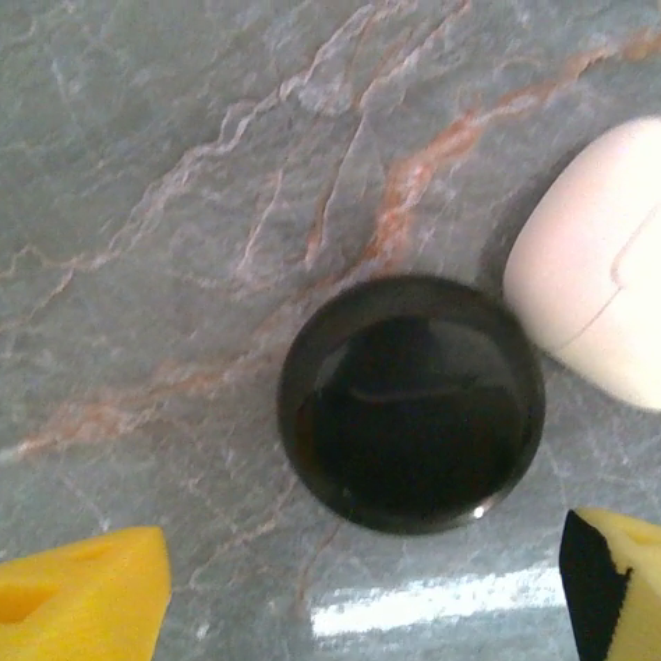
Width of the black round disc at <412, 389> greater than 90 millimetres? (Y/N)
N
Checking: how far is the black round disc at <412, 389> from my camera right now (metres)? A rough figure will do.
I'd estimate 0.10 metres.
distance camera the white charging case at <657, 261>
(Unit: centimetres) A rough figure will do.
About 9 centimetres from the camera.
